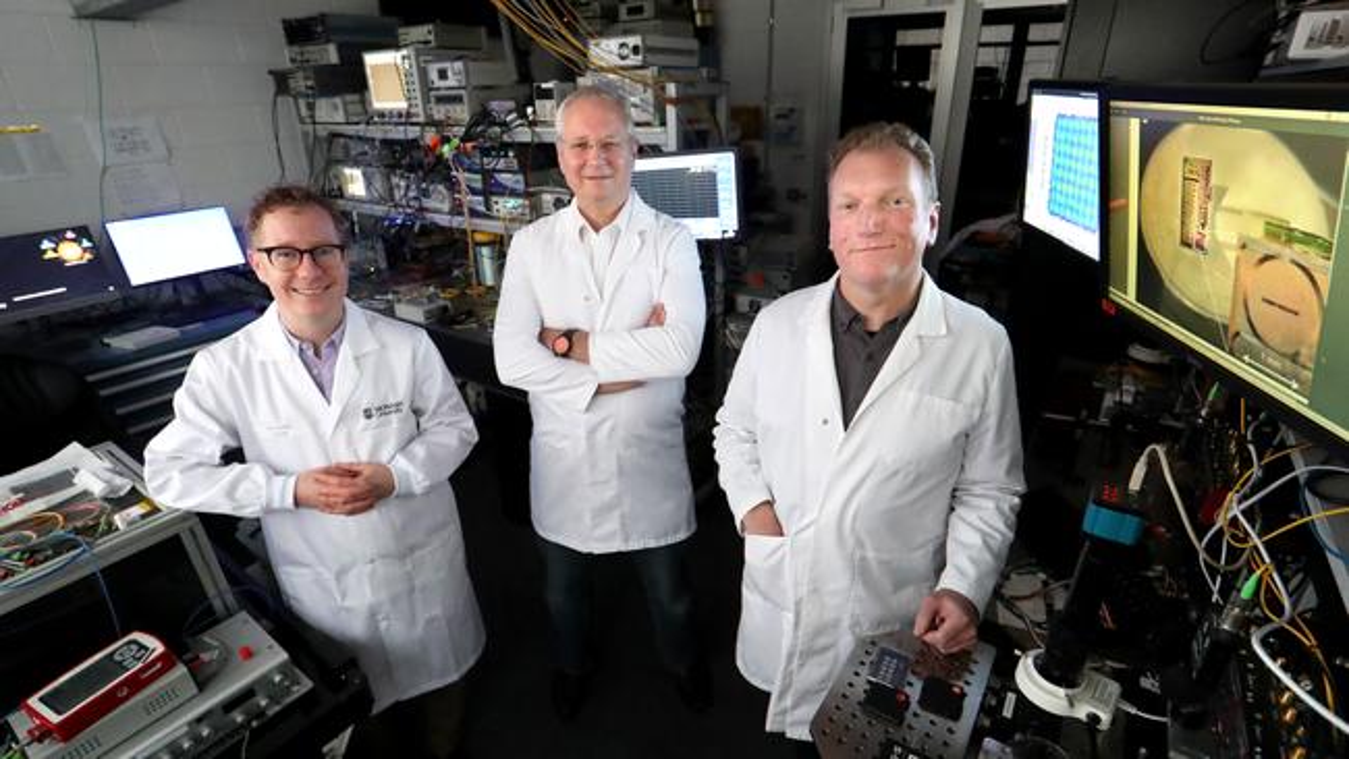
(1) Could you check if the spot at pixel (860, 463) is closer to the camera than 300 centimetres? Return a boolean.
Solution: True
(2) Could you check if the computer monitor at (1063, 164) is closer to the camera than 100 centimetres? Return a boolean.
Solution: False
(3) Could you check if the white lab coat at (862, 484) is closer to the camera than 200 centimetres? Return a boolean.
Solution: True
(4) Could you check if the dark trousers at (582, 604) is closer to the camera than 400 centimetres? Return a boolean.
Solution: True
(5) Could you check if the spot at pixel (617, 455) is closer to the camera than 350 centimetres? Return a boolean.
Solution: True
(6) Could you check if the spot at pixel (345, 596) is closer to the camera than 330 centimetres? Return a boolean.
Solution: True
